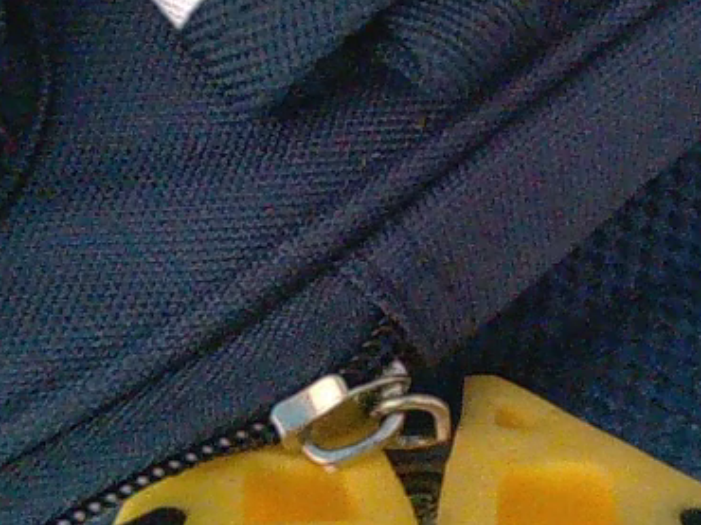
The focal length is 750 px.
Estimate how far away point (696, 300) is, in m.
0.09
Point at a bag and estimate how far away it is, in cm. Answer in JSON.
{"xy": [618, 108], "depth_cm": 8.0}
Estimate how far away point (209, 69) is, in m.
0.08
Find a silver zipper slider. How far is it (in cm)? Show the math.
Pixel: (326, 412)
Opposite edges: (279, 434), (437, 399)
Apparent span = √((437 − 279)² + (434 − 399)²) = 162 px
Physical span ≈ 1.7 cm
Depth = focal length × physical span / apparent span = 750 × 1.7 / 162 = 7.9 cm
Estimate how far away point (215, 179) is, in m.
0.08
